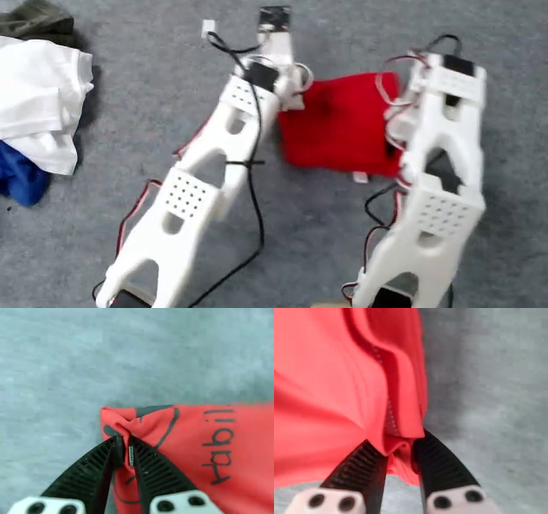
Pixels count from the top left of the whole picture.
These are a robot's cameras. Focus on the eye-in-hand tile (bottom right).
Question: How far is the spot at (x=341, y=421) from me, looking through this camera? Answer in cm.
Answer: 14.2 cm

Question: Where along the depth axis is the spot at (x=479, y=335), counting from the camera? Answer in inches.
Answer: 3.6 in

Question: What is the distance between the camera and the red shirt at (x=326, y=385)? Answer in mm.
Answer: 129 mm

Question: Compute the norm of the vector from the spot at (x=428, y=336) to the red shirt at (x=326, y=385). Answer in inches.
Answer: 3.0 in

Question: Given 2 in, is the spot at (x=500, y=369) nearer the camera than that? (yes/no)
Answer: No

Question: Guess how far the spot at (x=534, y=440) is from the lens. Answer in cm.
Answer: 12.8 cm

